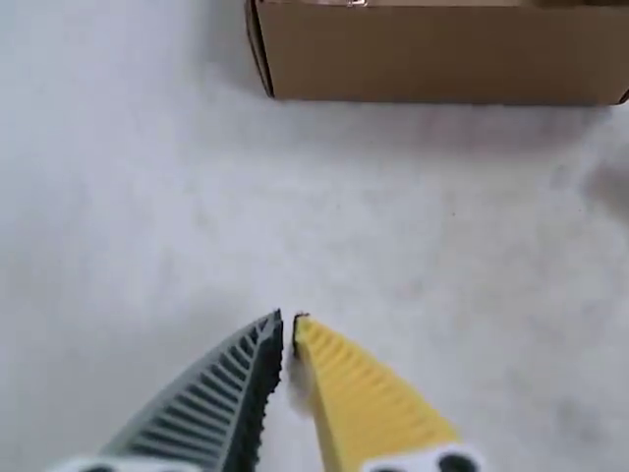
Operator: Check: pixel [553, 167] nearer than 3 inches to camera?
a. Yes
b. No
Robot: b
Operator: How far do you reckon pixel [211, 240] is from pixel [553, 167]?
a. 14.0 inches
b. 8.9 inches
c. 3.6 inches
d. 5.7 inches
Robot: d
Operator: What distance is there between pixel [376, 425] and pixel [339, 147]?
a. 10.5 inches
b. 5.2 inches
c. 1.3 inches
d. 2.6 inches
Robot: b
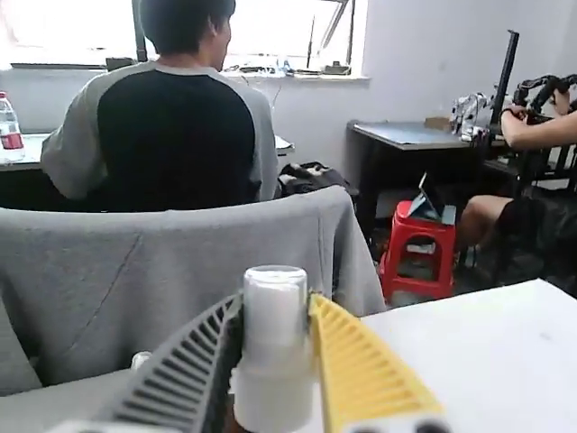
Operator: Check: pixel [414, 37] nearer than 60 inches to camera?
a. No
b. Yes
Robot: a
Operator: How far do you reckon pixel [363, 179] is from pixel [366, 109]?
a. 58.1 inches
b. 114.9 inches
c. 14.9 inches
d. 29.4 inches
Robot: c
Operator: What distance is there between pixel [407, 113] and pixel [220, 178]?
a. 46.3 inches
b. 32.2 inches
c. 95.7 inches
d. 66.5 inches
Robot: d
